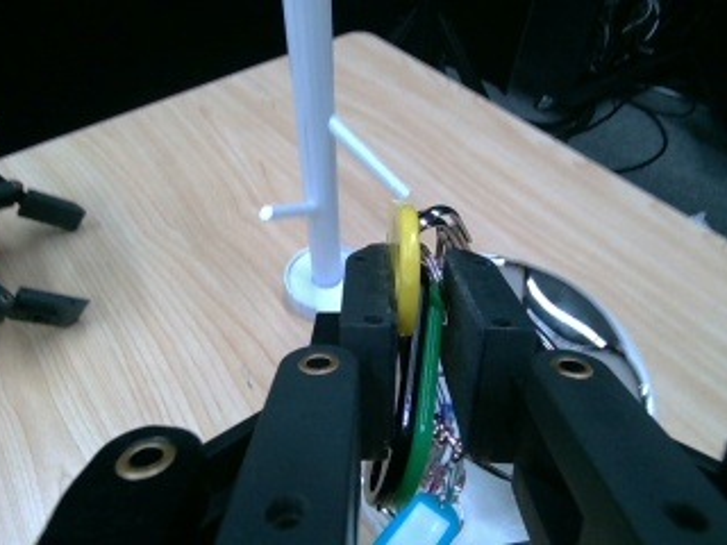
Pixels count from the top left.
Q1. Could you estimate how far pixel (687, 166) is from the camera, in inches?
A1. 57.2 in

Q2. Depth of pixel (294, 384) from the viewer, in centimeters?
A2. 6.7 cm

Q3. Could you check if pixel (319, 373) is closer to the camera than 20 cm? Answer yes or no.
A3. yes

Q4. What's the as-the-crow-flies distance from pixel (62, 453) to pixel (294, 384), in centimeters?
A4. 27.9 cm

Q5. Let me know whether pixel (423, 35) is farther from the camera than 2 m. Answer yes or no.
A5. no

